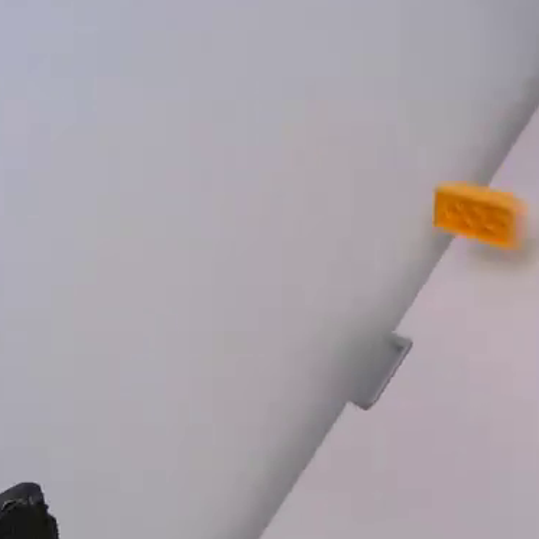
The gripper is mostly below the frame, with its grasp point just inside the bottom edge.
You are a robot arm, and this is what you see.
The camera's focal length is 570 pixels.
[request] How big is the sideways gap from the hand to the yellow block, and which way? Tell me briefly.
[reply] Something like 13 cm right.
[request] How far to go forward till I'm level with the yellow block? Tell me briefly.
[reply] Looks like 35 cm.
